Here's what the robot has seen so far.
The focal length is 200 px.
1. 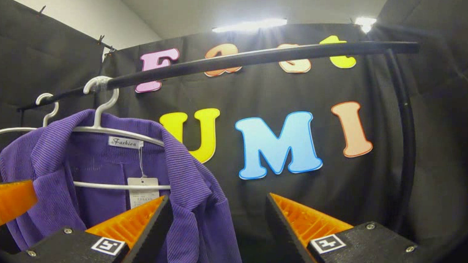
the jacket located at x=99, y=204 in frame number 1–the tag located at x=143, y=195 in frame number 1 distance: 7.9 centimetres.
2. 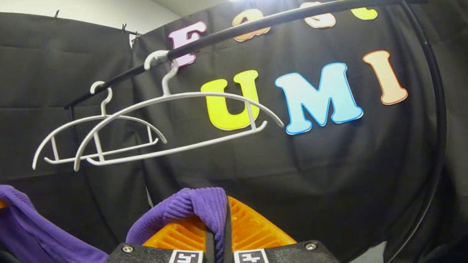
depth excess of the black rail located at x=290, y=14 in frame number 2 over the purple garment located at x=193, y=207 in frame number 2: 10.4 centimetres.
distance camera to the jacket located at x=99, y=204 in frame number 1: 23.7 centimetres.
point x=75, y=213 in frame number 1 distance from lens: 19.0 centimetres.
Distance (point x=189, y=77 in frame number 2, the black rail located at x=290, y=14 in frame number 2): 92.2 centimetres.
